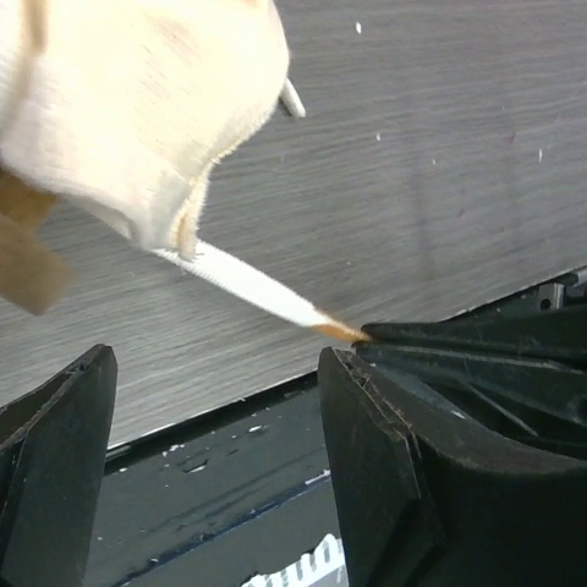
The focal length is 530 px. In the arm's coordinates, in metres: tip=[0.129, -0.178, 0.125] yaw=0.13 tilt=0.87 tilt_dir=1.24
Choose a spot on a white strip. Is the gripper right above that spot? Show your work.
White strip: pixel (294, 308)
Where the gripper would land: (110, 307)
Error right in the image ≈ 0.051 m
Error up in the image ≈ 0.006 m
Image right, in the arm's axes = (cos(yaw), sin(yaw)) = (cos(0.13), sin(0.13)) = (0.992, 0.130)
Image up, in the arm's axes = (-sin(yaw), cos(yaw)) = (-0.130, 0.992)
Move = error right × image right + error up × image up = 0.051 × (0.992, 0.130) + 0.006 × (-0.130, 0.992) = (0.050, 0.013) m
Goal = tip + move = (0.129, -0.178) + (0.050, 0.013) = (0.179, -0.165) m
Length of the move = √(0.050² + 0.013²) = 0.052 m
Lined up (within 0.02 m)? 0.052 ≥ 0.02, so no
